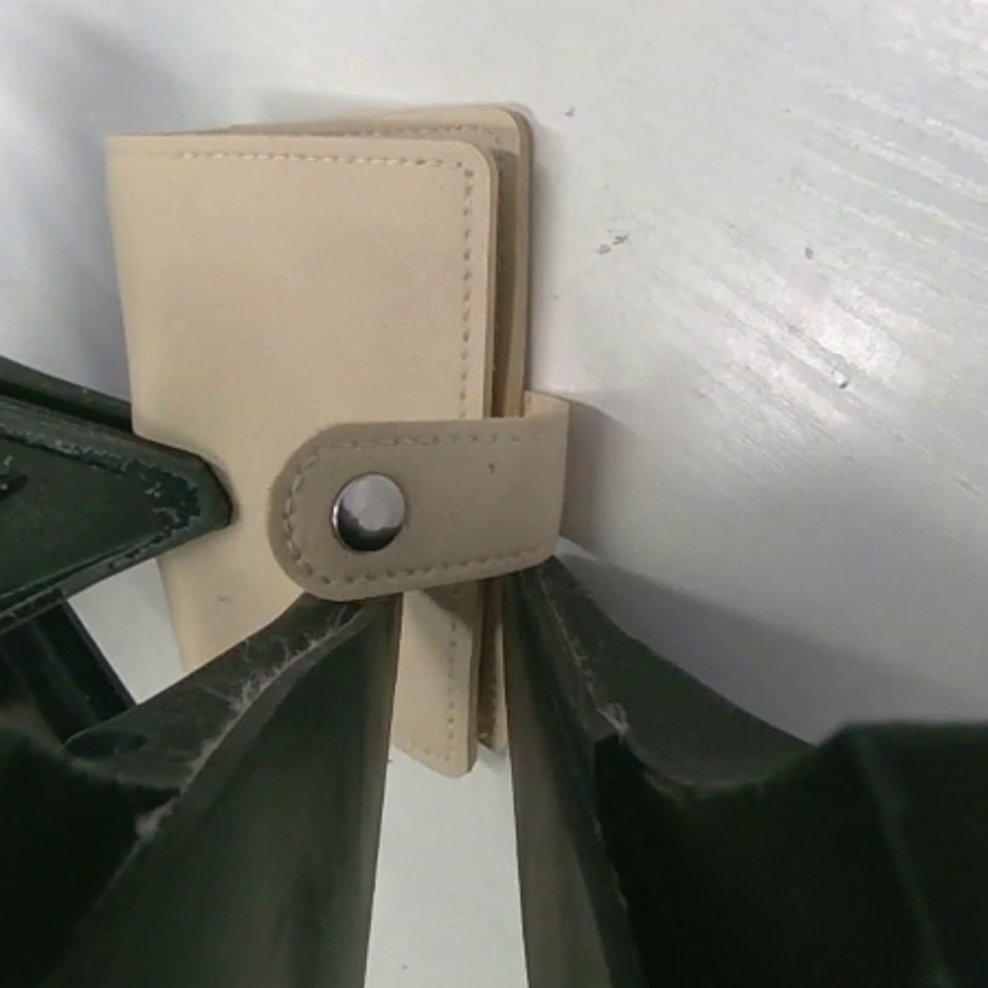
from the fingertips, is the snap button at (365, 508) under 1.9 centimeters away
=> no
